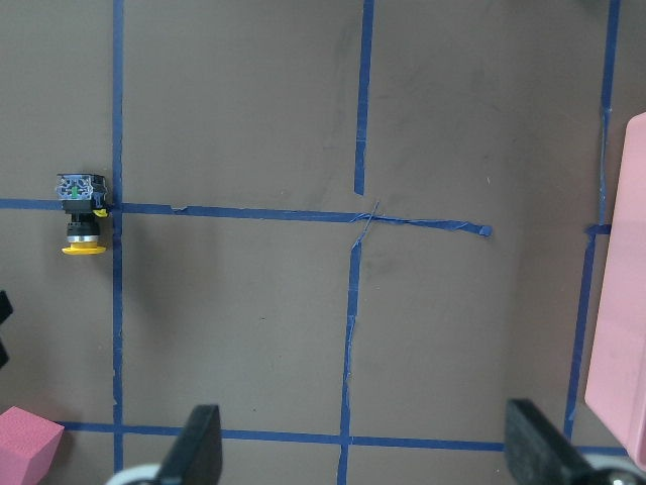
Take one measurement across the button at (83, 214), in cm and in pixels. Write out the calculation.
Real size ~ 7.7 cm
Edge pixels: (80, 174), (86, 255)
Apparent size = sqrt((86 - 80)**2 + (255 - 174)**2) = 81 px
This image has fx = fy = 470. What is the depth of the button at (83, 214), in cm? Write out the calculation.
Depth = focal length * real size / apparent size = 470 * 7.7 / 81 = 44.7 cm
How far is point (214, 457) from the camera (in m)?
0.138
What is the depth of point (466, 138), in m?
0.457
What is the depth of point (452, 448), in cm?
49.5
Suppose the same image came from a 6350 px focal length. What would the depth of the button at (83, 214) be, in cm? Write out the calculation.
Depth = focal length * real size / apparent size = 6350 * 7.7 / 81 = 603.6 cm
